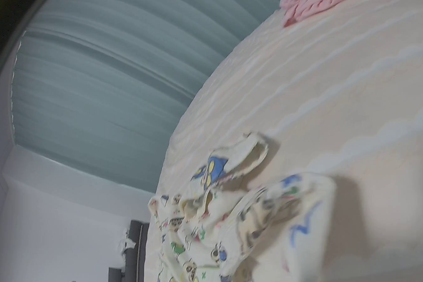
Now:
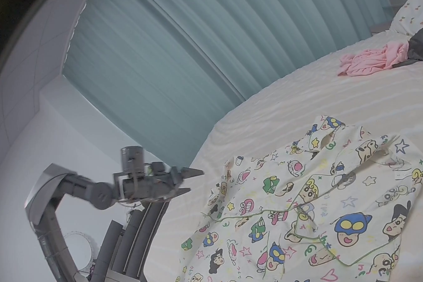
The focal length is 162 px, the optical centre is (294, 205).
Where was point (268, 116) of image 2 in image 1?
[205, 115]
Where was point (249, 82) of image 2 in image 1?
[194, 75]
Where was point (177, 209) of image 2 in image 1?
[151, 257]
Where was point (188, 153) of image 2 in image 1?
[160, 172]
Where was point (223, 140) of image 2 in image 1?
[173, 159]
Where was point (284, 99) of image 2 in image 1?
[222, 85]
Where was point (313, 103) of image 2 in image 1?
[252, 77]
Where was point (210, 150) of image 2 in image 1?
[165, 173]
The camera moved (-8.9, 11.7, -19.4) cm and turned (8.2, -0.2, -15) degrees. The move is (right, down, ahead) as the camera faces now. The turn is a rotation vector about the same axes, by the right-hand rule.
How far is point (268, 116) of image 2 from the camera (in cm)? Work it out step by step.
Same point in image 1: (205, 115)
Lens distortion: too large to triangulate
Estimated depth ≈ 68.0 cm
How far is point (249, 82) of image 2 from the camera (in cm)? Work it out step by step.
Same point in image 1: (194, 75)
Lens distortion: too large to triangulate
Estimated depth ≈ 128.0 cm
